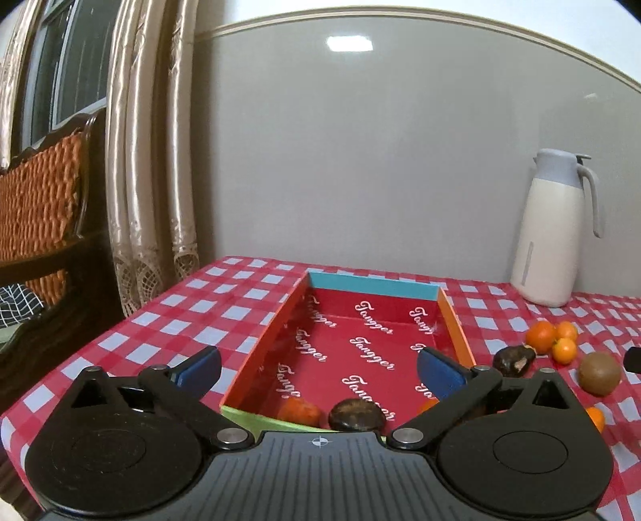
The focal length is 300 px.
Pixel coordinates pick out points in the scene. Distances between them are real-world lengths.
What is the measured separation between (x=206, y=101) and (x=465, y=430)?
735 millimetres

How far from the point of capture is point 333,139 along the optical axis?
542mm

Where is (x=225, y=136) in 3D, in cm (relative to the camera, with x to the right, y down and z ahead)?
(-20.8, -30.9, 58.8)

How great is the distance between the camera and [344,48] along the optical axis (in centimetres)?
47.0

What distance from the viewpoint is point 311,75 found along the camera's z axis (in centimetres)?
50.5

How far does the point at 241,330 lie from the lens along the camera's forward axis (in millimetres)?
345

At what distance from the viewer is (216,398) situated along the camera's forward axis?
0.236m

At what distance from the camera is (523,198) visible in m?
0.482

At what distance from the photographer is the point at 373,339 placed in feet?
1.092

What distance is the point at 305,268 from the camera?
1.830ft

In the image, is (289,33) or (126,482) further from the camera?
(289,33)

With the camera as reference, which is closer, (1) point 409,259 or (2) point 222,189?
(1) point 409,259

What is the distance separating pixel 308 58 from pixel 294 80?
0.058 meters

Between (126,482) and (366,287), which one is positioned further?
(366,287)

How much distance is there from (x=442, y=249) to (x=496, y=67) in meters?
0.405

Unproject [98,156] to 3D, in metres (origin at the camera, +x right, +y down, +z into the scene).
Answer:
(-0.542, -0.296, 0.541)

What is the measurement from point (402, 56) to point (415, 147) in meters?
0.195
